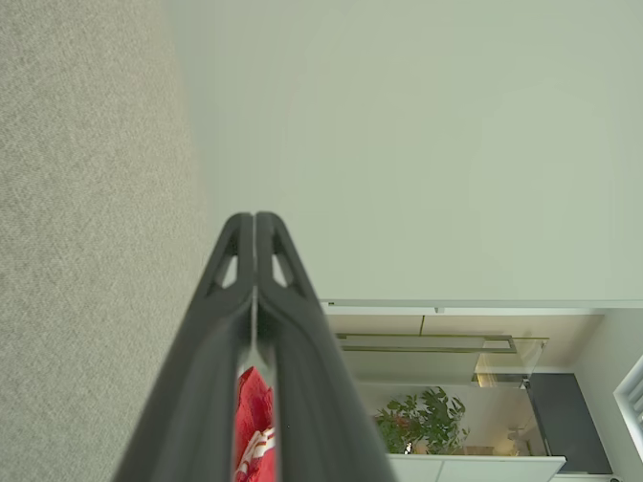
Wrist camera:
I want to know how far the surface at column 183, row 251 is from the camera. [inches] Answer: 13.2 inches
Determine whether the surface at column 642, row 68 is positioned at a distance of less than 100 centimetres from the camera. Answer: yep
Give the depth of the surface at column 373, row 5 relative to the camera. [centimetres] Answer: 53.3 centimetres
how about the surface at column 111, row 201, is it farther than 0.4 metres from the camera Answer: nope
